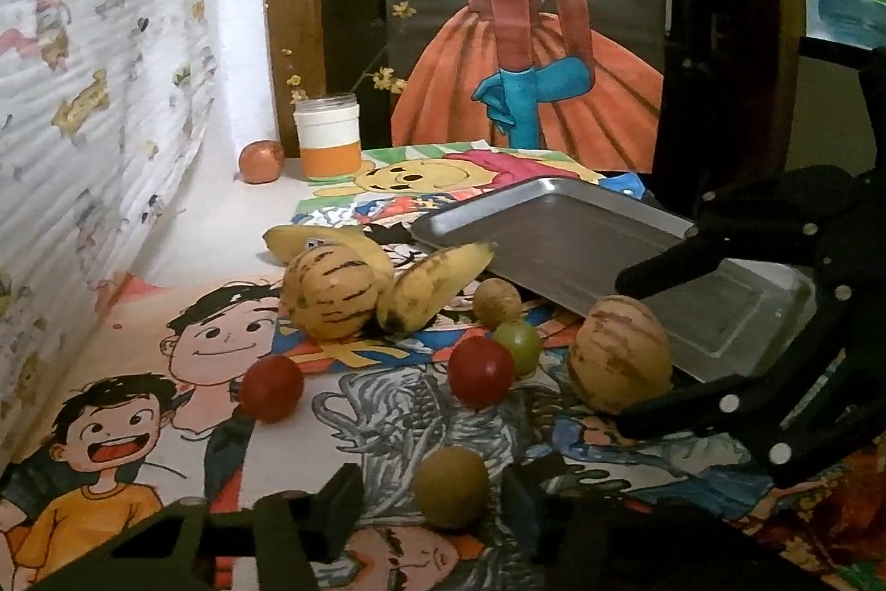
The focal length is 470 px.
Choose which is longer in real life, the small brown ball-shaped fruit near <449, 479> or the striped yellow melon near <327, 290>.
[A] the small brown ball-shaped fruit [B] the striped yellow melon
[B]
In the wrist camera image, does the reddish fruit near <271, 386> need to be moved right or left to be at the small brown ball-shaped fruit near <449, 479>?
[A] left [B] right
[B]
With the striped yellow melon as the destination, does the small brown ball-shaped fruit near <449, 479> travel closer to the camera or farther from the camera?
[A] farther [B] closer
[A]
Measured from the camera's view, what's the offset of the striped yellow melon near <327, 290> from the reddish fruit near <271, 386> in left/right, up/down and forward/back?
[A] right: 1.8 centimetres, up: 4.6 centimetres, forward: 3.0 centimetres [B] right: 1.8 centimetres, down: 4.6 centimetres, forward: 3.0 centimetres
[A]
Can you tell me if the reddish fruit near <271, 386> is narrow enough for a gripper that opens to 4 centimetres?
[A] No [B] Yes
[B]
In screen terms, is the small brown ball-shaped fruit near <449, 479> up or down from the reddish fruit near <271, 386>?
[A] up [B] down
[B]
